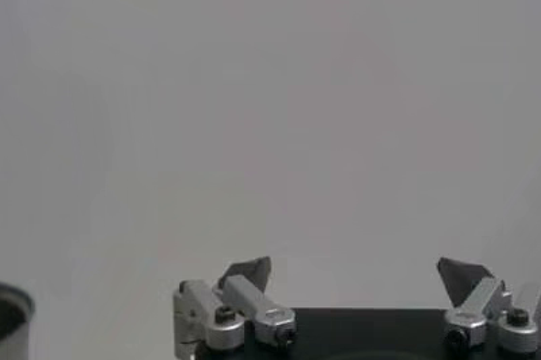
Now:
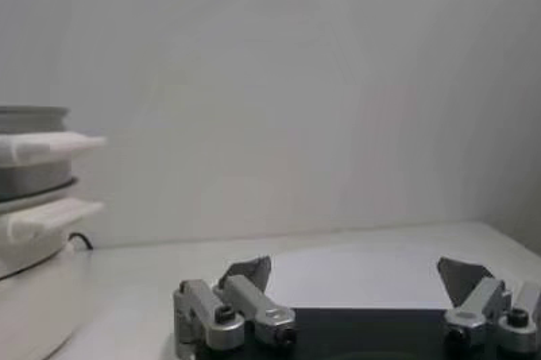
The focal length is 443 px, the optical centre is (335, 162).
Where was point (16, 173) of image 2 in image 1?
out of view
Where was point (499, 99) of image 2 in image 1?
out of view
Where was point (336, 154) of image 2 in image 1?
hidden
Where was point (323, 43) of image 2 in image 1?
[424, 194]
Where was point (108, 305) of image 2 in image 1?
out of view
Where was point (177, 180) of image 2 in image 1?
hidden
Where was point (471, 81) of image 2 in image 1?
out of view
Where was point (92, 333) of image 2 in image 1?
out of view
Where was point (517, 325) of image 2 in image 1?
on the gripper
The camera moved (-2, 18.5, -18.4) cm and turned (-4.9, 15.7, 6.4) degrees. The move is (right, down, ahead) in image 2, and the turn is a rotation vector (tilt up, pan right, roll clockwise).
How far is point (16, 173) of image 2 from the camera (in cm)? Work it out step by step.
In image 1: out of view, so can't triangulate
Depth by eye ≈ 35.6 cm
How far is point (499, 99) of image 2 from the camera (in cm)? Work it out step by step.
In image 1: out of view, so can't triangulate
Depth by eye ≈ 77.7 cm
